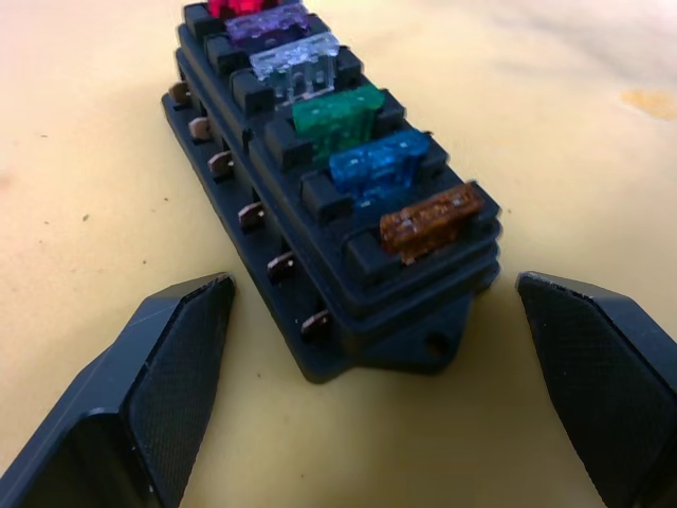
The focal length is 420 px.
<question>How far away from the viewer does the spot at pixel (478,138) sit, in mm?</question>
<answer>139 millimeters</answer>
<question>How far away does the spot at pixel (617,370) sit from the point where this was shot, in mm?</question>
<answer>66 millimeters</answer>
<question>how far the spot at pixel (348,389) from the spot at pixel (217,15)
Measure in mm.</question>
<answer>100 millimeters</answer>
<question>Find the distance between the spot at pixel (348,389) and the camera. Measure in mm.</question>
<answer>92 millimeters</answer>
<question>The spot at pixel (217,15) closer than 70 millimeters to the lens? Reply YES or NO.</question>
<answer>NO</answer>
